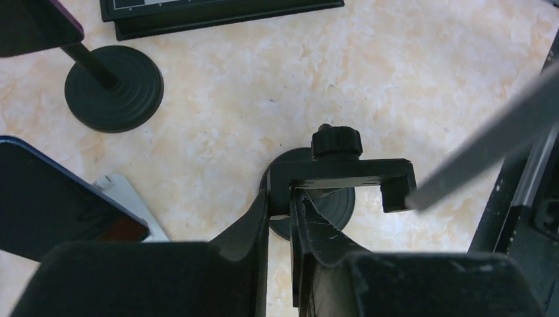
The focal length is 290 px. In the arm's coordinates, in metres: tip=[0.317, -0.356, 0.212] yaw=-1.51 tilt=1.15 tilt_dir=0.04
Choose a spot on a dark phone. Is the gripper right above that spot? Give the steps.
Dark phone: pixel (57, 211)
Spot straight below the gripper: (284, 195)
Gap right in the picture ~ -0.167 m
Gap up in the picture ~ -0.004 m
Picture right, in the arm's axes = (cos(yaw), sin(yaw)) = (cos(-1.51), sin(-1.51)) = (0.061, -0.998)
Picture up, in the arm's axes = (-sin(yaw), cos(yaw)) = (0.998, 0.061)
Move = gap right * picture right + gap up * picture up = -0.167 * (0.061, -0.998) + (-0.004) * (0.998, 0.061) = (-0.014, 0.166) m
Goal = tip + move = (0.317, -0.356) + (-0.014, 0.166) = (0.303, -0.190) m
Length of the move = sqrt((-0.014)**2 + 0.166**2) = 0.167 m
Lined up (within 0.02 m)? 0.167 >= 0.02, so no
